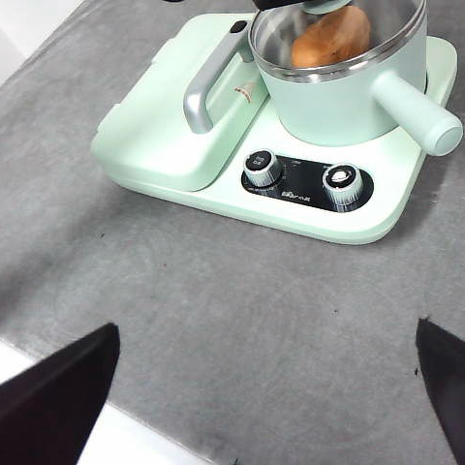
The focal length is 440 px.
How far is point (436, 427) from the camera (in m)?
0.32
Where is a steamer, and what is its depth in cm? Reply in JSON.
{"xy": [337, 92], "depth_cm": 36.7}
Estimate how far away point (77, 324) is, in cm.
47.6
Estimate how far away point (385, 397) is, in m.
0.34
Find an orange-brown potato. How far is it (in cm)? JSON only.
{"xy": [329, 40], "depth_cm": 38.5}
